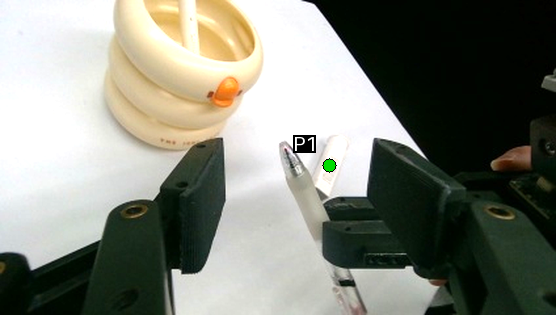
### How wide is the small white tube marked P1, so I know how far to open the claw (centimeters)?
2.5

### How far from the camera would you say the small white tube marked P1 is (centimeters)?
30.9

